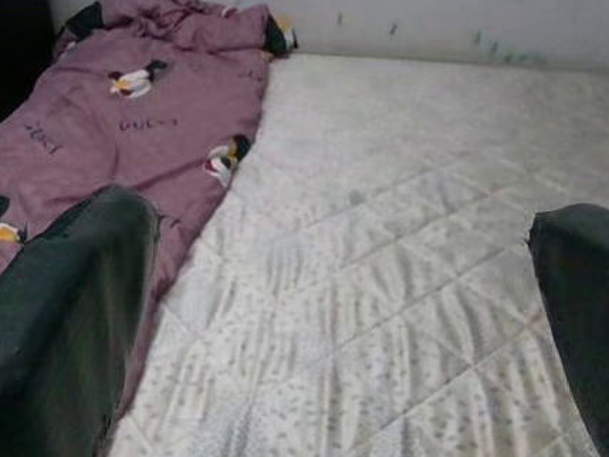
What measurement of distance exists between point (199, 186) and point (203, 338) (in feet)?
0.861

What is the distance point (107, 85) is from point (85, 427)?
1.056m

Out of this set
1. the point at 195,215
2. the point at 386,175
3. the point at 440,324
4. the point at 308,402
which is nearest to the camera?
the point at 308,402

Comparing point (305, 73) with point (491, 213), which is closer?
point (491, 213)

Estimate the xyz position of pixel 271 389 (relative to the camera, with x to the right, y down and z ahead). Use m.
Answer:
(-0.032, 0.156, 0.571)

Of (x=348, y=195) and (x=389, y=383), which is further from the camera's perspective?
(x=348, y=195)

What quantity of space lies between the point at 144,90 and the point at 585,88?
0.882 m

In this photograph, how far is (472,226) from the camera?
2.578 ft

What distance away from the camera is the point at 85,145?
891mm

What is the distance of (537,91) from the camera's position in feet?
3.804

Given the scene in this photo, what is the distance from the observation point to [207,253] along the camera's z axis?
733 millimetres

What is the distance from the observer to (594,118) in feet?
3.507

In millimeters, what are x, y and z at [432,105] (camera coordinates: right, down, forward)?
(242, -233, 1091)

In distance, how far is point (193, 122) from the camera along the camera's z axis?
945 mm

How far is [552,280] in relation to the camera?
0.316ft

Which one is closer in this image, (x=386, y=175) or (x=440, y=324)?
(x=440, y=324)

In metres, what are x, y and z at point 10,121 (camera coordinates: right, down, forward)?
(-0.491, -0.179, 0.947)

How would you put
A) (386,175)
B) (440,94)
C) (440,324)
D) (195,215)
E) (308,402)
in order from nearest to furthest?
(308,402), (440,324), (195,215), (386,175), (440,94)

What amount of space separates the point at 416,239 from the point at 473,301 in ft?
0.409

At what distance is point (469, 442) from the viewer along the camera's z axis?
529mm

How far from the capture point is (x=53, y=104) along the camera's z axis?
0.983m

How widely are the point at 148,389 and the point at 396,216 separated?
40.3cm
